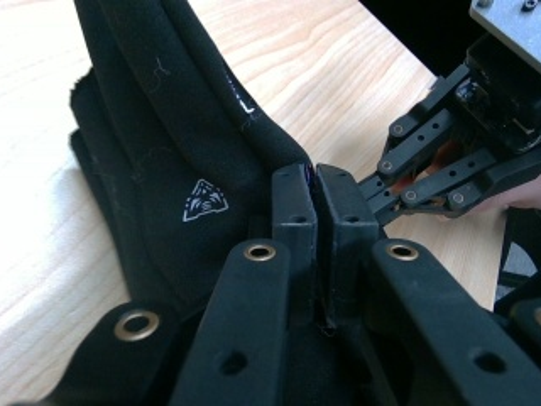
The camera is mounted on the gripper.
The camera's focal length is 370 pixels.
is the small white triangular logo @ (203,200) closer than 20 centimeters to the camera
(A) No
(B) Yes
B
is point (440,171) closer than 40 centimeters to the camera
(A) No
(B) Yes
B
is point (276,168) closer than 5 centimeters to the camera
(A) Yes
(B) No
B
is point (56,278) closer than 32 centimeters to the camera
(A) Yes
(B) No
A
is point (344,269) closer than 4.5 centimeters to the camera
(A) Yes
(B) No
B
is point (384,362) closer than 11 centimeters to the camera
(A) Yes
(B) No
A
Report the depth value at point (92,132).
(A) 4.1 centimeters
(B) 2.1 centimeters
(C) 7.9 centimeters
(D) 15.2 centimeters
D
